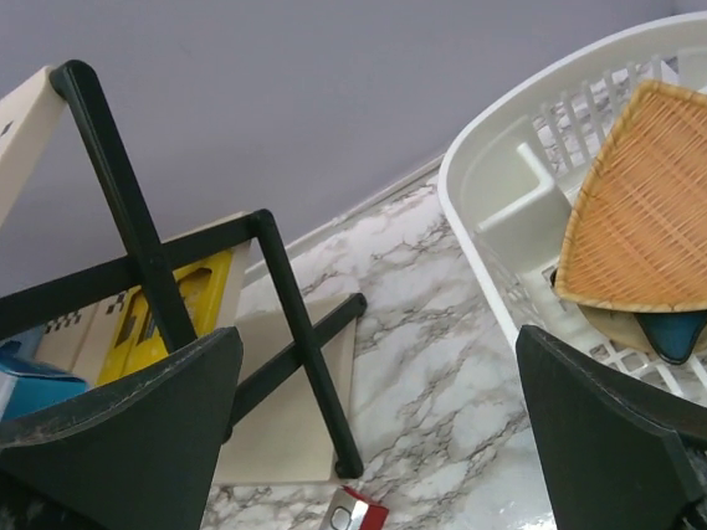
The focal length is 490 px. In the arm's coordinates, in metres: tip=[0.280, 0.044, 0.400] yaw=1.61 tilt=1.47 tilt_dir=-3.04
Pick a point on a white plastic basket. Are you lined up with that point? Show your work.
White plastic basket: pixel (512, 173)
Where the gripper would land, going straight down: (607, 505)
Gap right in the picture ≈ -0.006 m
Gap up in the picture ≈ 0.323 m
Picture right, in the arm's axes = (cos(yaw), sin(yaw)) = (cos(1.61), sin(1.61)) = (-0.039, 0.999)
Picture up, in the arm's axes = (-sin(yaw), cos(yaw)) = (-0.999, -0.039)
Move = gap right * picture right + gap up * picture up = -0.006 * (-0.039, 0.999) + 0.323 * (-0.999, -0.039) = (-0.322, -0.019) m
Target = tip + move = (0.280, 0.044) + (-0.322, -0.019) = (-0.042, 0.025) m
Length of the move = sqrt((-0.322)^2 + (-0.019)^2) = 0.323 m
Lined up (within 0.02 m)? 0.323 >= 0.02, so no
